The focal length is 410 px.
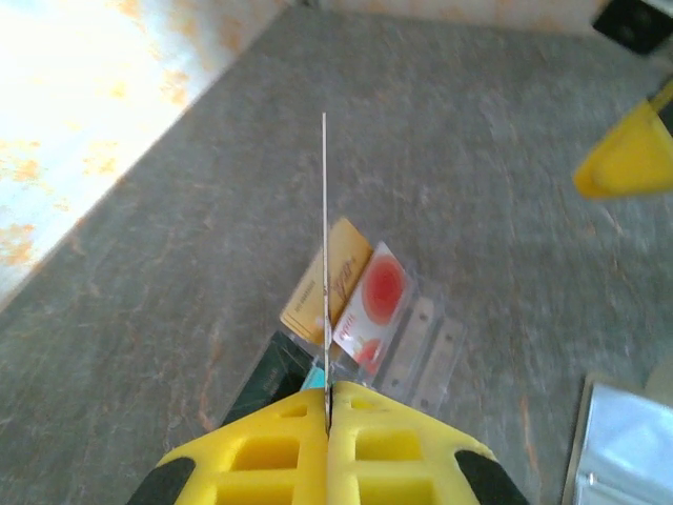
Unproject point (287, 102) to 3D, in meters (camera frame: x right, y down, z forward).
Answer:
(-0.061, -0.210, 0.575)

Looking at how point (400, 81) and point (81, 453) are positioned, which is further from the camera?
point (400, 81)

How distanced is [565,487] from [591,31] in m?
0.596

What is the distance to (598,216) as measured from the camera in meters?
0.410

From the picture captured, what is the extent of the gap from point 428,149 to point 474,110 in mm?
90

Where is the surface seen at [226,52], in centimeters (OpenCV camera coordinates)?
(-16.3, -31.4, 64.0)

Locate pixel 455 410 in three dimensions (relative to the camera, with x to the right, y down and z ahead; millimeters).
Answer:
(99, 125, 327)

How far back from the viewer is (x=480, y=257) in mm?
402

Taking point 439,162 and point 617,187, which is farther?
point 439,162

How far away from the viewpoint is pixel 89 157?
19.39 inches

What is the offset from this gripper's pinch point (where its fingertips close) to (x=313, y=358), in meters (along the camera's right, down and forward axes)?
(-0.013, 0.035, 0.181)

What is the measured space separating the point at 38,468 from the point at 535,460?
1.310ft

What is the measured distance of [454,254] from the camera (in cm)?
40.7

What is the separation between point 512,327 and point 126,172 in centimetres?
49.3

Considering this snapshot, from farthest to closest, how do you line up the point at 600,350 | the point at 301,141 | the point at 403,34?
1. the point at 403,34
2. the point at 301,141
3. the point at 600,350

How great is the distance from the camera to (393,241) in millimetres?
424

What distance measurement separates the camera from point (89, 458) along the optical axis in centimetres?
34.3

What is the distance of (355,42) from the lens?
639 millimetres

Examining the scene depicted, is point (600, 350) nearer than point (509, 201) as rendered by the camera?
Yes

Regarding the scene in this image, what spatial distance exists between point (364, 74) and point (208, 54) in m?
0.233

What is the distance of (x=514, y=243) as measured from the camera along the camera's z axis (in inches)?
15.95

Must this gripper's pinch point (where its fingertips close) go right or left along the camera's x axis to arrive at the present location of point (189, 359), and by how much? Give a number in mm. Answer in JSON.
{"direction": "left", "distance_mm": 132}

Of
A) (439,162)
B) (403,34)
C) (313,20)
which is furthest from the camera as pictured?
(313,20)

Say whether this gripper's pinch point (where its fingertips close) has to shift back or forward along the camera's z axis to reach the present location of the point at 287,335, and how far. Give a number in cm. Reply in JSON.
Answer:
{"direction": "forward", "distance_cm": 17.8}

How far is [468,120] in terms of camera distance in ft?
1.672

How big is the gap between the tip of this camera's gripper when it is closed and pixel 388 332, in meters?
0.230

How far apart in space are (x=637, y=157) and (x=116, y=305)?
44.7 centimetres
